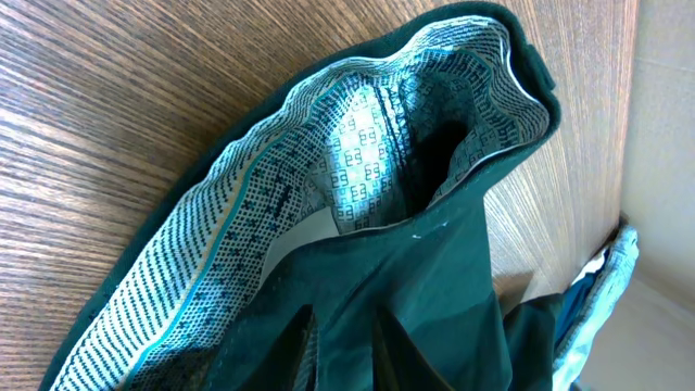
Operator: How far back from point [569, 211] is point [677, 294] along the optical axis in inches?
Robot: 15.9 inches
Operator: How far back from point [286, 187] is point [645, 186] along the optical axis in inches?
Robot: 13.2 inches
Operator: How much is the distance from point [677, 294] to point [569, 211] in inches?
Robot: 26.3 inches
Operator: Which one is closer up, point [250, 234] or point [422, 191]?
Robot: point [250, 234]
Operator: Guess how far point [376, 40] is from the lens. (in inches)
Robot: 3.9 inches
Operator: What's the distance between point [250, 234] and point [422, 191] in inches?
Robot: 2.8 inches
Operator: dist point [286, 187] to point [645, 186] in inches?
Robot: 20.5 inches
